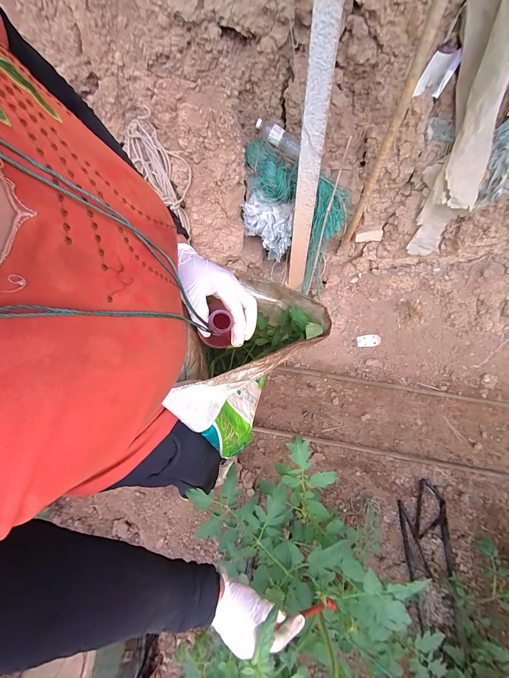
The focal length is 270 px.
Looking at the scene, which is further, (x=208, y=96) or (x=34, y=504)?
(x=208, y=96)

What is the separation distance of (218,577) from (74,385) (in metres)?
0.359

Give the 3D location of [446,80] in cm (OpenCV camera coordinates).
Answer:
(63.4, -85.6, 90.6)

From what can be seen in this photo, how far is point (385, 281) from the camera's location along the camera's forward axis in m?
1.280

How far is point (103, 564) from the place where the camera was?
31.3 cm

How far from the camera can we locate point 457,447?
113.0 cm

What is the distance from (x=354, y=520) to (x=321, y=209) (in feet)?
3.841

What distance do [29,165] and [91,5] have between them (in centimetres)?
115.2

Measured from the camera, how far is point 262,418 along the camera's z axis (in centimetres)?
123.7

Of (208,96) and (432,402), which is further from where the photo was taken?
(432,402)

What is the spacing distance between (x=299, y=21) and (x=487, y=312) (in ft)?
4.282

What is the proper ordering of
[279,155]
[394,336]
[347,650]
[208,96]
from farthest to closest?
[394,336] > [279,155] > [208,96] > [347,650]

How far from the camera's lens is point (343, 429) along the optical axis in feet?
3.910

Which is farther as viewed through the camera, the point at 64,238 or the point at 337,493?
the point at 337,493

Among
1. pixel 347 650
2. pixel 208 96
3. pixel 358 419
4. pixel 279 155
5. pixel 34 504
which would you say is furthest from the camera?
pixel 358 419

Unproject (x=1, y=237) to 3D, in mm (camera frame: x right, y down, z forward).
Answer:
(-138, -56, 149)

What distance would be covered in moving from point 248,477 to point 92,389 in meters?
1.051

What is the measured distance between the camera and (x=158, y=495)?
111.9 cm

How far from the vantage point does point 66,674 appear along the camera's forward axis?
758 millimetres

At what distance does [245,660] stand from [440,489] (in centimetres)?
101.4

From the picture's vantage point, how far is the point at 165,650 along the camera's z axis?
0.869 meters

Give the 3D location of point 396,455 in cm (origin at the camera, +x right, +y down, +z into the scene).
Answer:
(57.4, 47.4, 111.0)

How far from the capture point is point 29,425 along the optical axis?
153 mm
